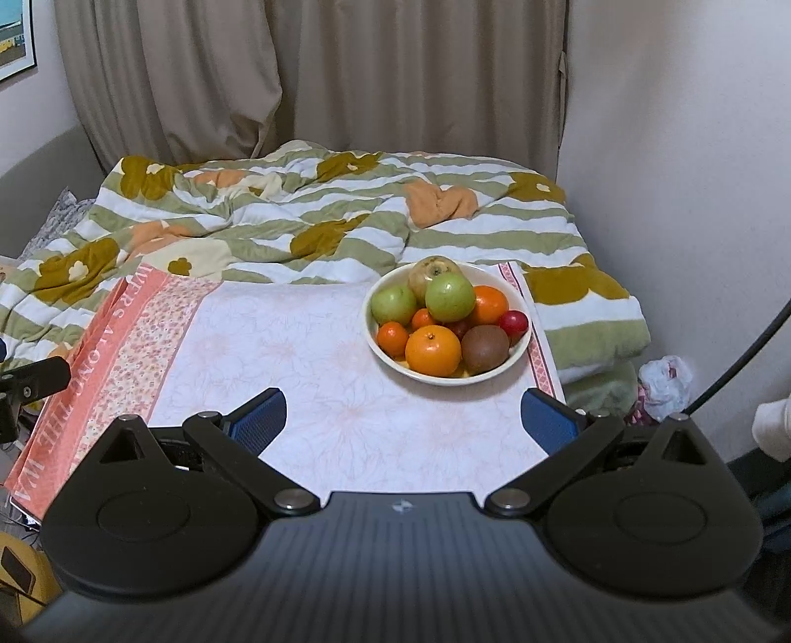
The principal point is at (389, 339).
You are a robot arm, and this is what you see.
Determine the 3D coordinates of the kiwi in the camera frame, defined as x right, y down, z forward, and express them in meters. [0.087, 0.042, 0.376]
